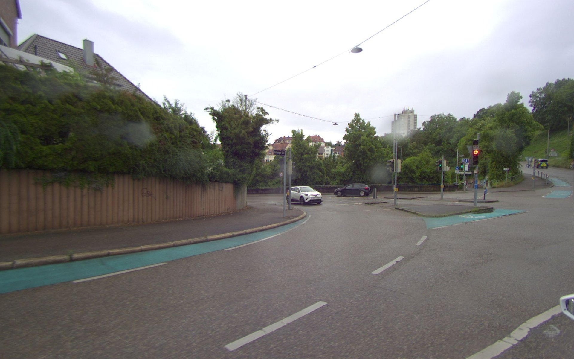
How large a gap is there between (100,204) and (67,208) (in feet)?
2.86

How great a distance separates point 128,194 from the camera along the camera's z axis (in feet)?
32.6

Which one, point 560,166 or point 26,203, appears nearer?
point 26,203

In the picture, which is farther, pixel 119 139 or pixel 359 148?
pixel 359 148

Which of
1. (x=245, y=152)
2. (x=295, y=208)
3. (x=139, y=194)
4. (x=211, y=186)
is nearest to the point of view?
(x=139, y=194)

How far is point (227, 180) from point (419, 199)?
1495cm

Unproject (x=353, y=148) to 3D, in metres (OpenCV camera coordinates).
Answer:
(8.65, -4.24, 39.61)

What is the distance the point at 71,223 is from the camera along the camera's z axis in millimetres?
8520

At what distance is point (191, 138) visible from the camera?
1227 cm

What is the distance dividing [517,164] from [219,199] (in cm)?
4295

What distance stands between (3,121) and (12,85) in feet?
2.92

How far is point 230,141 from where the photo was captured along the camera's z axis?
16.4 metres

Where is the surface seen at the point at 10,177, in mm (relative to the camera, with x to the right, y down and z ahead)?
(-6981, -103, 7372)

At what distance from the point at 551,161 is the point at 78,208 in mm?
88462

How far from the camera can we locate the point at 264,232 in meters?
9.61

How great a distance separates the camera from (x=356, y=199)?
85.3ft

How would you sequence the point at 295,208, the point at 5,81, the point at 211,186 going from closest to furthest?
the point at 5,81, the point at 211,186, the point at 295,208

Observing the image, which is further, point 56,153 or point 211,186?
point 211,186

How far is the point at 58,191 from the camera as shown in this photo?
26.9ft

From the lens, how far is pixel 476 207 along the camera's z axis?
15328 millimetres

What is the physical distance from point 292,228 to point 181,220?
176 inches

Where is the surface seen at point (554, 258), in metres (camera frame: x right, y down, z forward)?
(5.23, 1.46, 5.81)

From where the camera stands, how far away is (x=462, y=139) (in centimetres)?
7086
